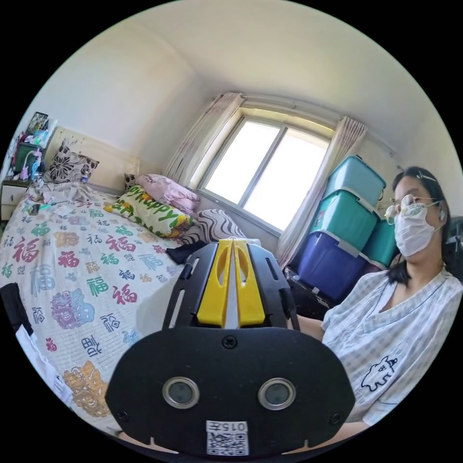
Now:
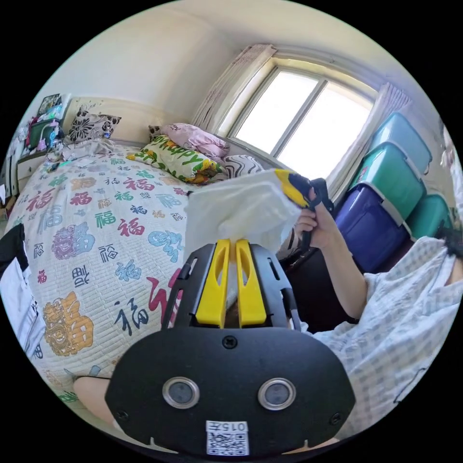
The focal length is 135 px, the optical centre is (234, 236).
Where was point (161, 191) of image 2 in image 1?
[143, 251]
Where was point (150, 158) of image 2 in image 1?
[127, 211]
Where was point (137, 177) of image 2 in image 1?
[117, 234]
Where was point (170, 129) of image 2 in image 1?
[145, 181]
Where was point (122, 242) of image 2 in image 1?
[120, 311]
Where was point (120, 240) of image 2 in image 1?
[118, 309]
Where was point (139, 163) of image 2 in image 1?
[117, 216]
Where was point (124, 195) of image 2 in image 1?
[109, 258]
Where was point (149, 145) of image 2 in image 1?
[125, 196]
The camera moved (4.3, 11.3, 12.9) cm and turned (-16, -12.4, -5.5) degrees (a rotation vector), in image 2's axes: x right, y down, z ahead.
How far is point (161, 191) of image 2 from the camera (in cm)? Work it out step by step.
Match in image 1: (143, 251)
Lens distortion: too large to triangulate
Depth ≈ 84.1 cm
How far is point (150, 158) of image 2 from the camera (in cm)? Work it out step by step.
Match in image 1: (127, 211)
Lens distortion: too large to triangulate
Depth ≈ 110.4 cm
